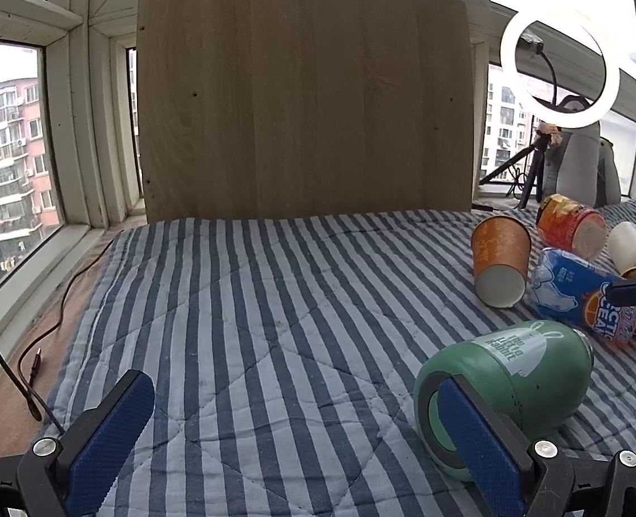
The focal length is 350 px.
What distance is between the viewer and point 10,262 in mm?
306

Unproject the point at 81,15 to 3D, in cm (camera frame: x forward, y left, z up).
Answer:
(34.2, 35.9, 38.9)

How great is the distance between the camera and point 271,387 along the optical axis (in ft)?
0.707

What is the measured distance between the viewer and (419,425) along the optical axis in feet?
0.575

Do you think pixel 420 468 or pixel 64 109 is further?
pixel 64 109

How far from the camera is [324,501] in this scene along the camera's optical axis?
14.3cm

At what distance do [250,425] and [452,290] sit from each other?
0.240 meters

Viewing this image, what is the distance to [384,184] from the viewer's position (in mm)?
537

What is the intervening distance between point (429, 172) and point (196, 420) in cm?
50.7

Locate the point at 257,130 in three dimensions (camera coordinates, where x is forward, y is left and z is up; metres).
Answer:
(0.470, 0.085, 0.185)

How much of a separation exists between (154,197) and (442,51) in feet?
1.720

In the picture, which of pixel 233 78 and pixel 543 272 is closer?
pixel 543 272

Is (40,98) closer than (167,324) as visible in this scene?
No

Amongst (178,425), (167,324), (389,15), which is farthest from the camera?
(389,15)

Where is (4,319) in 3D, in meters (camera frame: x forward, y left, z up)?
(0.245, 0.325, -0.060)

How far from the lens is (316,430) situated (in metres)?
0.184

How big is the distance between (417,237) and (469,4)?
485mm

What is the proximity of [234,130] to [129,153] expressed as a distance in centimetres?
21.8

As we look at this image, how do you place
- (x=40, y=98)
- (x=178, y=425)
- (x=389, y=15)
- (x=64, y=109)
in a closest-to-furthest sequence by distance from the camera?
1. (x=178, y=425)
2. (x=40, y=98)
3. (x=64, y=109)
4. (x=389, y=15)

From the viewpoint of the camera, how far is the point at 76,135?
42.4cm

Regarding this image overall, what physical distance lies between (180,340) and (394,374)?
16.5 centimetres

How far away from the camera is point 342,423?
19.0 centimetres

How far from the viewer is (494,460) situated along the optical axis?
70mm
